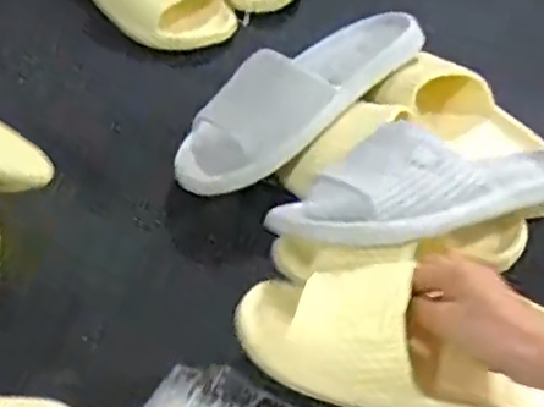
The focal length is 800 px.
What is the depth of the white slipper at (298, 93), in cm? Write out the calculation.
Edge pixels: (186, 191), (401, 12)
Real size parallel to the image plane ≈ 25.1 cm
Size in pixels = √((401 - 186)² + (191 - 12)²) = 280 px
Distance from the camera = focal length × real size / size in pixels = 800 × 25.1 / 280 = 71.7 cm
